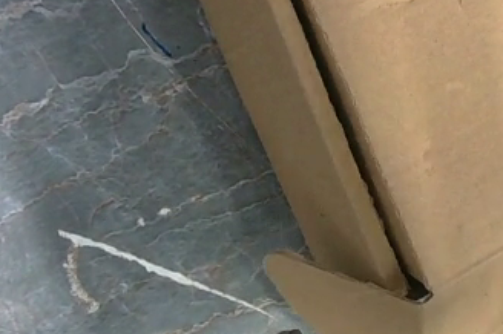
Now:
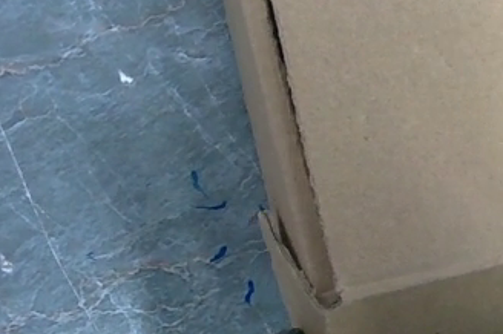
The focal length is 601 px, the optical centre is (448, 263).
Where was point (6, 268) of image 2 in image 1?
out of view
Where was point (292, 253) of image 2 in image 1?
moved
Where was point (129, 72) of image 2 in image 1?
out of view
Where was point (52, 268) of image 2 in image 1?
out of view
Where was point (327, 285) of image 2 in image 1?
moved
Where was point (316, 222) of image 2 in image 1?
moved
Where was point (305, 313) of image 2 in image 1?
moved
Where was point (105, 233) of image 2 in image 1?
out of view
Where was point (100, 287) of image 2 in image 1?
out of view
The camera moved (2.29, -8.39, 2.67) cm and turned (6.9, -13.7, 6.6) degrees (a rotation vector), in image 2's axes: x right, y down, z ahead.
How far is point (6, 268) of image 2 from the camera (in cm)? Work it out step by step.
Same point in image 1: out of view, so can't triangulate
Depth by eye ≈ 15.3 cm
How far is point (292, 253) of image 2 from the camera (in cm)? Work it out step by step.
Same point in image 1: it moved, so can't triangulate
Depth by eye ≈ 13.4 cm
